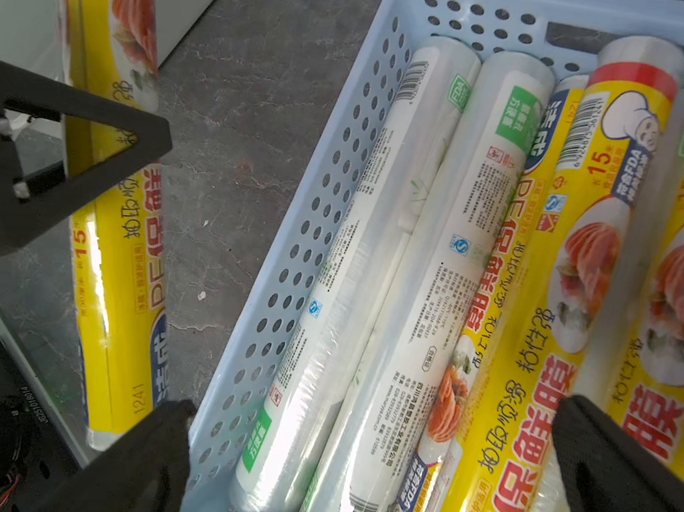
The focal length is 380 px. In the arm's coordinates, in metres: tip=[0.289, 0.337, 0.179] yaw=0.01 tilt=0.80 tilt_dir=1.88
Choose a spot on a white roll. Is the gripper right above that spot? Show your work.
White roll: pixel (427, 304)
Going straight down, the gripper lands at: (437, 381)
Error right in the picture ≈ -0.002 m
Error up in the picture ≈ 0.039 m
Picture right, in the arm's axes = (cos(yaw), sin(yaw)) = (cos(0.01), sin(0.01)) = (1.000, 0.010)
Picture up, in the arm's axes = (-sin(yaw), cos(yaw)) = (-0.010, 1.000)
Move = error right × picture right + error up × picture up = -0.002 × (1.000, 0.010) + 0.039 × (-0.010, 1.000) = (-0.002, 0.039) m
Goal = tip + move = (0.289, 0.337) + (-0.002, 0.039) = (0.287, 0.376) m
Length of the move = √((-0.002)² + 0.039²) = 0.039 m
Lined up (within 0.02 m)? 0.039 ≥ 0.02, so no
